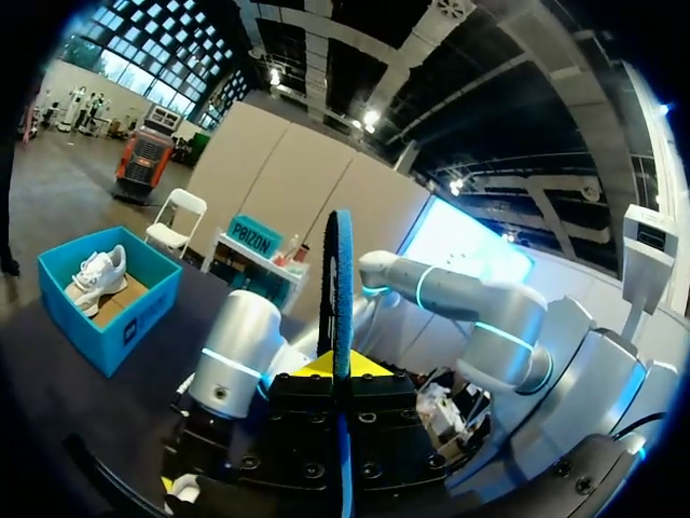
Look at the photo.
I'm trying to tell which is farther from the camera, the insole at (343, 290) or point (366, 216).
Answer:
Point (366, 216).
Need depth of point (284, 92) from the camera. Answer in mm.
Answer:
Around 6396 millimetres.
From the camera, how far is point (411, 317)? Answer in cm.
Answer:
Around 239.0 centimetres.
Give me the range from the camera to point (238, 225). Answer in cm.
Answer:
Around 154.7 centimetres.
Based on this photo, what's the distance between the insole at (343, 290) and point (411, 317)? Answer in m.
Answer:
Around 2.480 metres.
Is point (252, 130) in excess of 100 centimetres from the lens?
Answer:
Yes.
